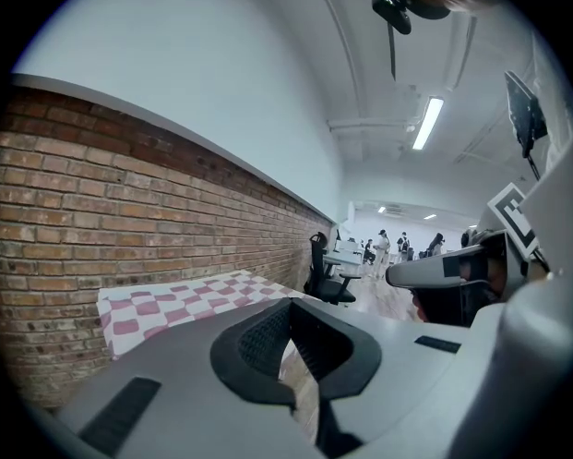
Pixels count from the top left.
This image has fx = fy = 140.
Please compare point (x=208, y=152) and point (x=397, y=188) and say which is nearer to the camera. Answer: Point (x=208, y=152).
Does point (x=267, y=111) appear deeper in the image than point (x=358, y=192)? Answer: No.
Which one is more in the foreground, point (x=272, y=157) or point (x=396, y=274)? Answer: Point (x=396, y=274).
